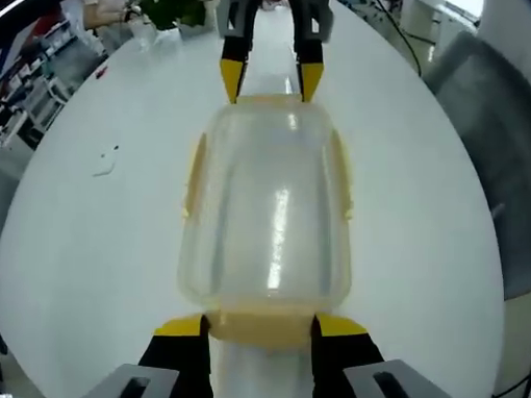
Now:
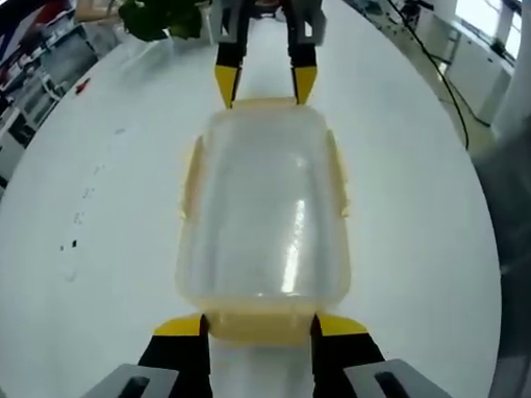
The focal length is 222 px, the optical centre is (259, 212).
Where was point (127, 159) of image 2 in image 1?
[160, 95]
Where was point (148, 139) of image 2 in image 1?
[176, 82]
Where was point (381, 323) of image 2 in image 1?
[352, 148]
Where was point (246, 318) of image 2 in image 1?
moved
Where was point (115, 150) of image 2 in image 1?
[148, 94]
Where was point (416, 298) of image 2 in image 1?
[378, 137]
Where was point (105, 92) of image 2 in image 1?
[128, 70]
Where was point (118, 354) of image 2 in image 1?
[146, 203]
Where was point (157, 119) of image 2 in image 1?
[181, 73]
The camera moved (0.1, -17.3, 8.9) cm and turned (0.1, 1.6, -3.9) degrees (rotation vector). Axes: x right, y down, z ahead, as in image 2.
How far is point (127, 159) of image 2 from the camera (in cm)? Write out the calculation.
In image 1: (160, 95)
Lens distortion: too large to triangulate
Depth ≈ 28.0 cm
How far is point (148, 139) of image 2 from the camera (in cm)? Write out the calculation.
In image 1: (176, 82)
Lens distortion: too large to triangulate
Depth ≈ 29.3 cm
